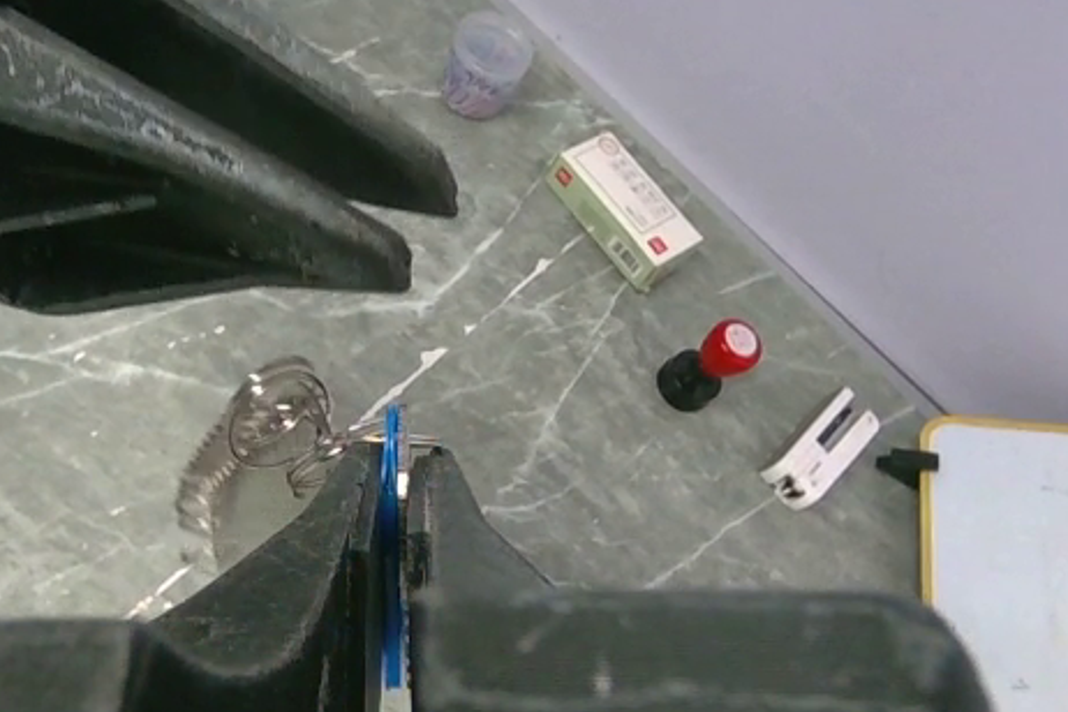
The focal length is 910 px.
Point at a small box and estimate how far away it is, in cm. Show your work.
Pixel: (627, 211)
Endpoints: (569, 148), (671, 265)
Size in pixels = √((671 - 569)² + (265 - 148)²) = 155 px
Actual size ≈ 11.3 cm
Depth = focal length × actual size / size in pixels = 910 × 11.3 / 155 = 66.3 cm
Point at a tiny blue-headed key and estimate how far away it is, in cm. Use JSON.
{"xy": [389, 463], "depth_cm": 14.0}
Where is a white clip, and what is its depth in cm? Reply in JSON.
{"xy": [819, 447], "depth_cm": 62.5}
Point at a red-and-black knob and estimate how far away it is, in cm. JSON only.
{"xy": [710, 364], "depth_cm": 59.5}
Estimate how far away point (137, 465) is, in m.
0.509
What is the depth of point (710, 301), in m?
0.692
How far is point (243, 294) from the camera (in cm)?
57.5
